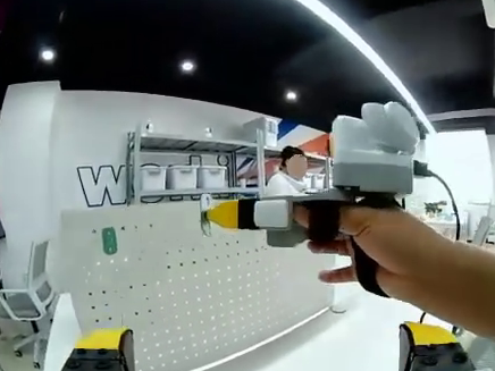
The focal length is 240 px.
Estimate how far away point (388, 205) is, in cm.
16.8
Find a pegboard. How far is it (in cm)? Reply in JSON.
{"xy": [200, 297], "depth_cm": 44.9}
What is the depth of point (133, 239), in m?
0.36
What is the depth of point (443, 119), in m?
3.67
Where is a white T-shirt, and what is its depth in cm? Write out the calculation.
Position in the image: (283, 184)
Edges: (268, 183), (303, 183)
Size in pixels = 303 - 268 = 35 px
Physical size ≈ 29.1 cm
Depth = focal length · physical size / size in pixels = 240 · 29.1 / 35 = 199.5 cm
